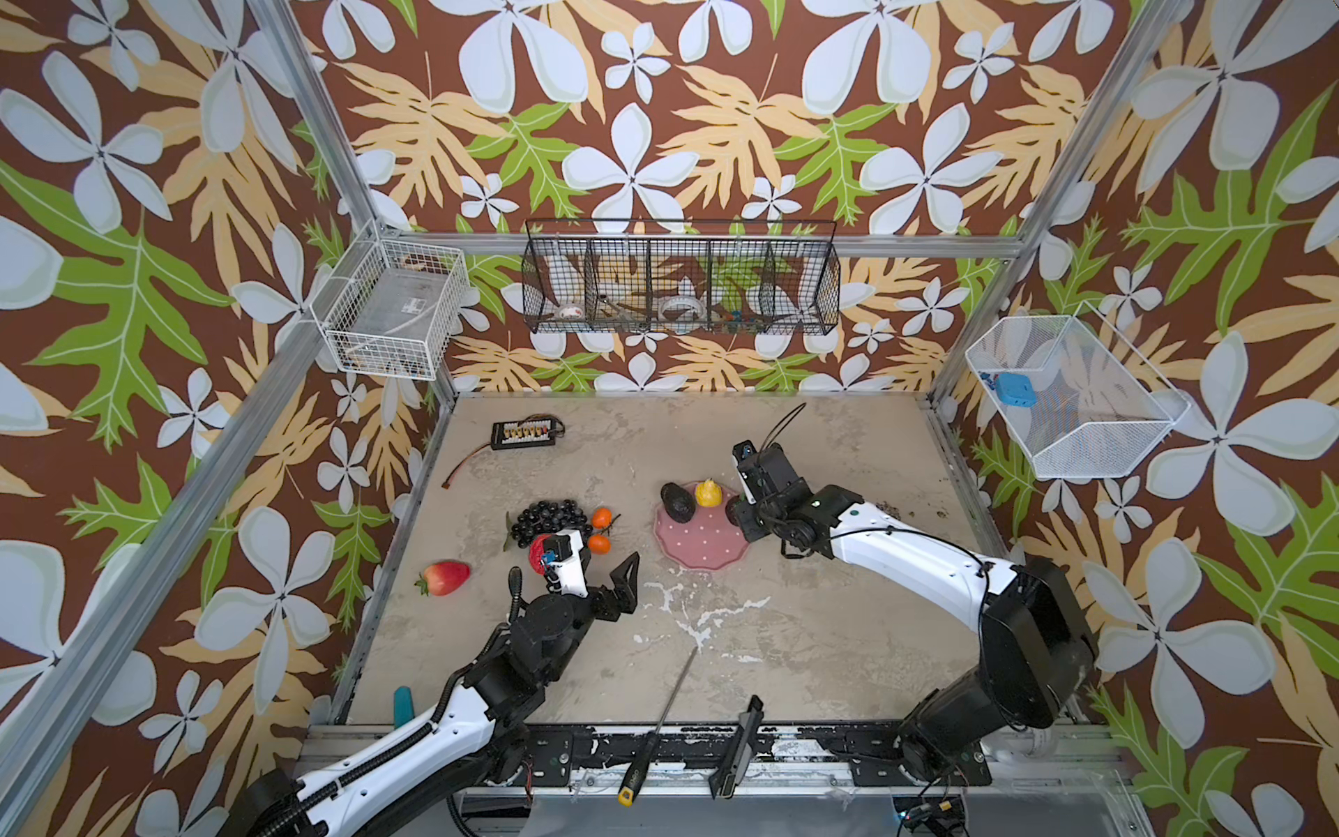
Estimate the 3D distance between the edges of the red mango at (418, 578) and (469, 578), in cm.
8.4
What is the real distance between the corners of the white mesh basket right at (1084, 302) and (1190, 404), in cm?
24.7
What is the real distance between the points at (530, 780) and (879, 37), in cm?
116.6
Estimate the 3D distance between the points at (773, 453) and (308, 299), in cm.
72.4
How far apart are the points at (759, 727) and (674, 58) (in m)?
0.996
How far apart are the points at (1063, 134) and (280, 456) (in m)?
1.291
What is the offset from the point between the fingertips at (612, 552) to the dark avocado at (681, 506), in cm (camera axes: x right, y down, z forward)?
11.2, -5.4, 16.3
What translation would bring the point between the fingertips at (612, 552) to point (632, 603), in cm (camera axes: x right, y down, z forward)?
3.6, 5.6, -7.8
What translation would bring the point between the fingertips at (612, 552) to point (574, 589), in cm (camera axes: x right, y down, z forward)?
-4.2, 3.0, -9.9
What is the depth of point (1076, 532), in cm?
83.9
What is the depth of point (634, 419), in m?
1.184
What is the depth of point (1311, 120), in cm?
53.1
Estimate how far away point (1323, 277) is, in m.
0.524
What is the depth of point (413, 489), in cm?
110.8
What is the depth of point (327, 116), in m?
0.776
